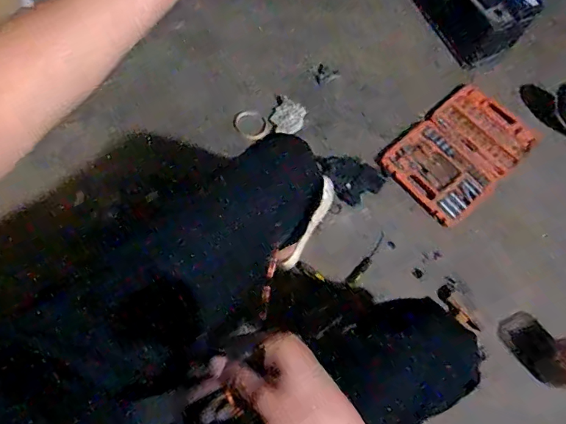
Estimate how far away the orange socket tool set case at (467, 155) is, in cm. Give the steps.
Edges: (412, 197), (503, 107)
Physical span ≈ 33.8 cm
Span in pixels = √((503 − 412)² + (197 − 107)²) = 128 px
Focal length ≈ 440 px
Distance from the camera = focal length × physical span / span in pixels = 440 × 33.8 / 128 = 116.2 cm
